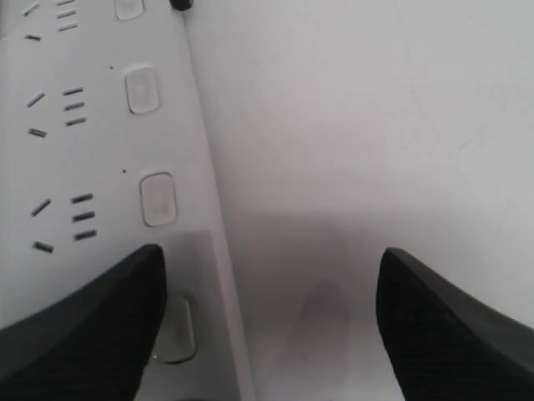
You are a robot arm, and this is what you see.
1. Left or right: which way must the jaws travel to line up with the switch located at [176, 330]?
Left, that's it.
